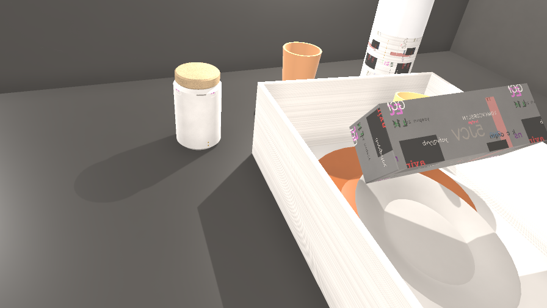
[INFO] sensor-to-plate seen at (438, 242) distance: 40.8cm.
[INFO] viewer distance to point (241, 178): 52.6cm.
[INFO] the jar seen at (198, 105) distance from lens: 51.9cm.
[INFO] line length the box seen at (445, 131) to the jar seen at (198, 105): 31.7cm.
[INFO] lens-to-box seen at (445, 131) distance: 38.3cm.
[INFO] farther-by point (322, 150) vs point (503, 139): 20.1cm.
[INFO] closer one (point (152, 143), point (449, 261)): Point (449, 261).
